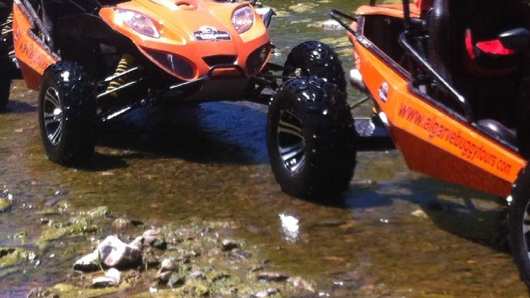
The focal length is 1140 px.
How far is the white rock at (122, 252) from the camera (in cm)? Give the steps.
Endpoints: (96, 252), (141, 252)
Actual span ≈ 23.6 cm
Apparent span = 141 − 96 = 45 px
Depth = focal length × actual span / apparent span = 1140 × 23.6 / 45 = 597.9 cm
